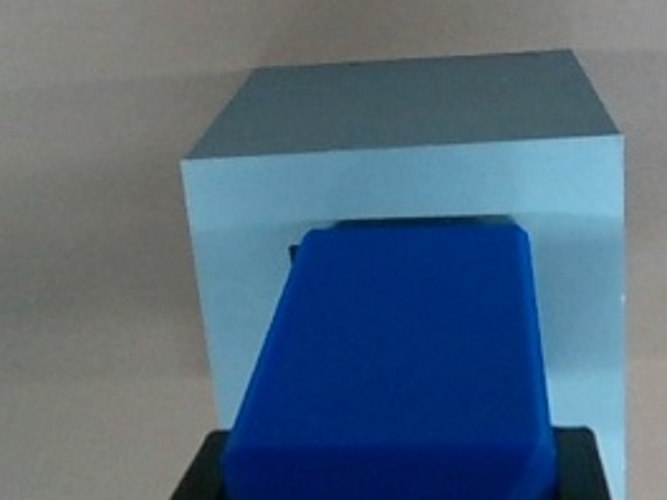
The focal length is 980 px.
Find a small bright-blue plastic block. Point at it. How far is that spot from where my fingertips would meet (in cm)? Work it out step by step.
Where the fingertips would meet: pixel (407, 452), depth ≈ 15.5 cm
Small bright-blue plastic block: pixel (392, 468), depth ≈ 13.1 cm
Forward = object depth - fingertip depth = 13.1 - 15.5 = -2.4 cm
Right of the fingertips ≈ 0.0 cm
Down from the fingertips ≈ -0.6 cm
Straight-line distance = sqrt(forward^2 + right^2 + down^2) = sqrt((-2.4)^2 + 0.0^2 + (-0.6)^2) = 2.5 cm
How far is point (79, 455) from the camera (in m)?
0.300
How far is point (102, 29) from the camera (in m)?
0.268
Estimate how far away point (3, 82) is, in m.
0.270
